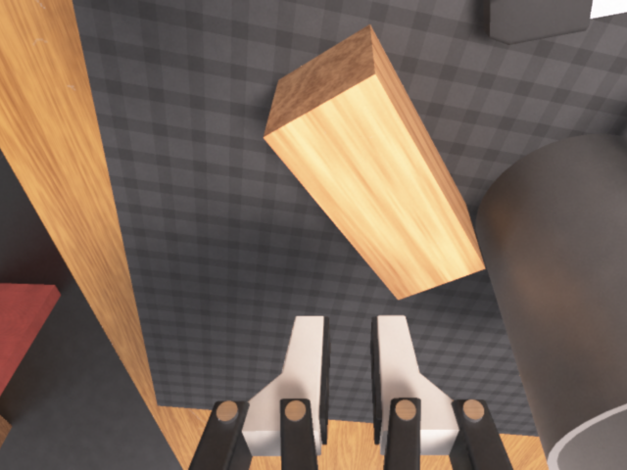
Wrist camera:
**Question:** i need the depth for the block at x=373, y=165
**Answer:** 5.6 in

**Question:** Which is further off, the plug at x=544, y=17 or the surface at x=234, y=240?
**Answer:** the surface at x=234, y=240

**Question:** I need to know which of the surface at x=59, y=310 and the surface at x=543, y=182 is farther from the camera.
**Answer:** the surface at x=59, y=310

